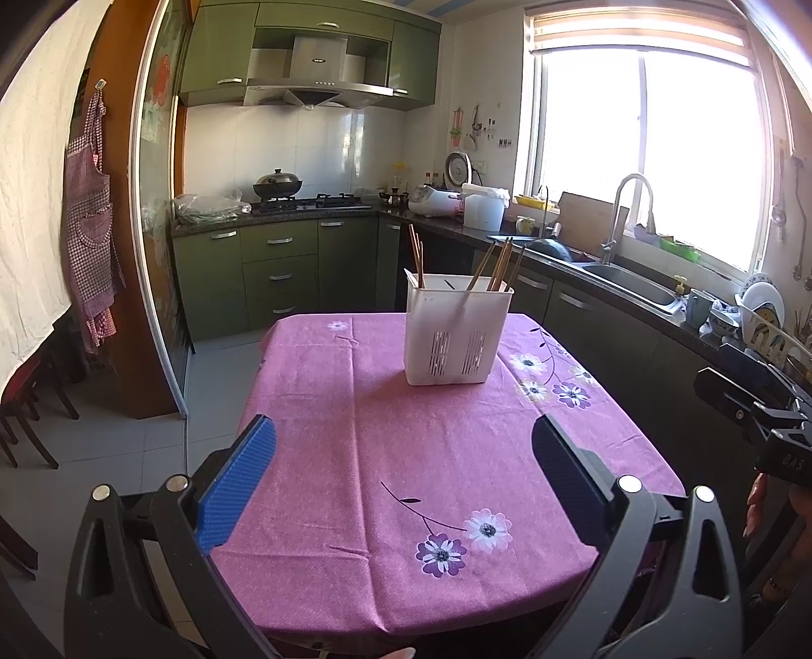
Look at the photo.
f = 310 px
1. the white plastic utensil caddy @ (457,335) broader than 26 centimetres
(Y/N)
N.
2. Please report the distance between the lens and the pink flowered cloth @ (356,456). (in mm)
Approximately 341 millimetres.
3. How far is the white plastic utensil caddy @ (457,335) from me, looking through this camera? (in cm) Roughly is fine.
Approximately 43 centimetres.
